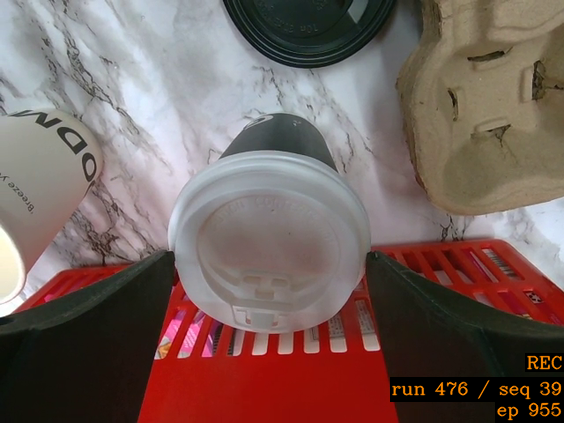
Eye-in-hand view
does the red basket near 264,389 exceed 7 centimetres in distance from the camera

Yes

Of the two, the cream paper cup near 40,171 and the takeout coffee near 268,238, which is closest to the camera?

The takeout coffee

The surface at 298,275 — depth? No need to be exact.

16 centimetres

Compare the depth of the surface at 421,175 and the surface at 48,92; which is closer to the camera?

The surface at 421,175

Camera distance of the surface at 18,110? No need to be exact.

24 centimetres

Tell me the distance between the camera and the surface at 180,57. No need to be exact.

21 centimetres

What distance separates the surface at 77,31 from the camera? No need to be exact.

21 centimetres

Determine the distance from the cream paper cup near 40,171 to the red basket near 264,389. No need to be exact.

17 centimetres

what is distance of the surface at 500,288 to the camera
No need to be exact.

21 centimetres

